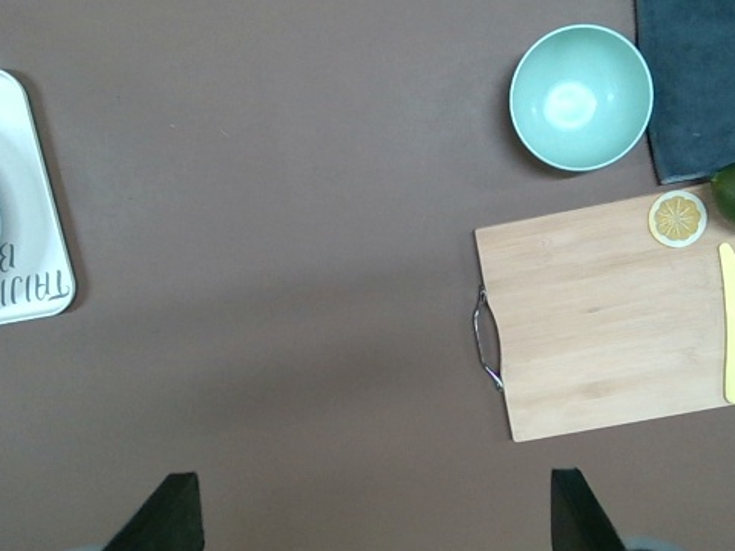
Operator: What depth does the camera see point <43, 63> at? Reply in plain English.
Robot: Point <43, 63> sits about 0.640m away.
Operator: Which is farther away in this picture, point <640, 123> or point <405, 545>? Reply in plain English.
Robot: Point <405, 545> is further.
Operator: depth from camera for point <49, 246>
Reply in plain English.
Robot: I'd estimate 0.667m.
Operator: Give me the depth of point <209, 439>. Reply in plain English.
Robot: I'd say 0.686m.
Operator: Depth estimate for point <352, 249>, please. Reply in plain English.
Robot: Somewhere near 0.632m.
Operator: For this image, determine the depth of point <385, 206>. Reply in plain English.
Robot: The depth is 0.621m.
